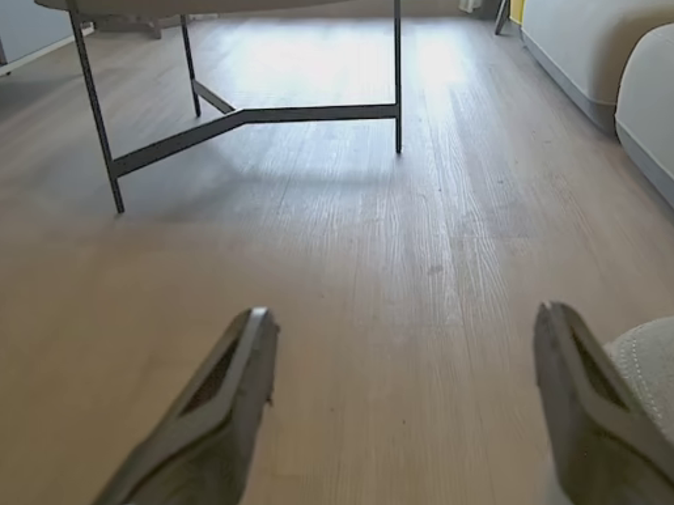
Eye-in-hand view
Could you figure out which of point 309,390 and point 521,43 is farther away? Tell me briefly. Looks like point 521,43.
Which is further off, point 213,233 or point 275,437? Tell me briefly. Point 213,233, it's more distant.
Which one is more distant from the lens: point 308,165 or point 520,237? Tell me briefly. The farther one is point 308,165.
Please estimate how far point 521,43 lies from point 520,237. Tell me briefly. Around 167 cm.
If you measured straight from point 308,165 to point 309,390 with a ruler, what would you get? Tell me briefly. It comes to 81 cm.
